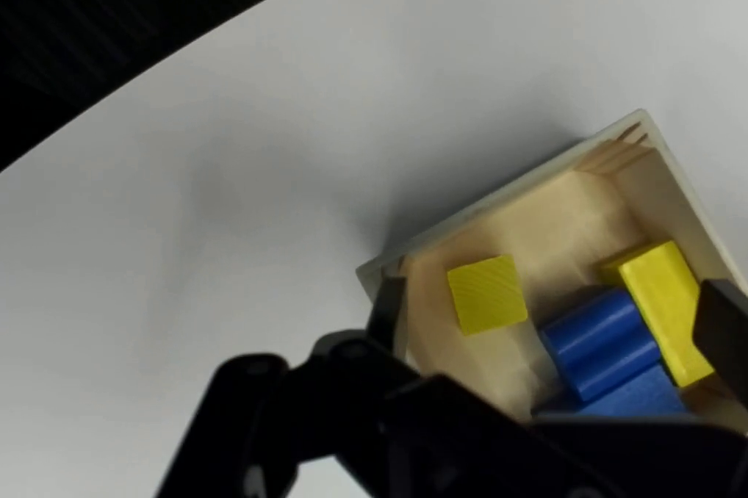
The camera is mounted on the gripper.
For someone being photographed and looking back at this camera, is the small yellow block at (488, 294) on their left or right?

left

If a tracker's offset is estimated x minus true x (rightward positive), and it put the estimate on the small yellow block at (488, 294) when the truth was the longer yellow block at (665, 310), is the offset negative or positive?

negative

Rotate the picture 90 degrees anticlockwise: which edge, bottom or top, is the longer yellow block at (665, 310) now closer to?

top

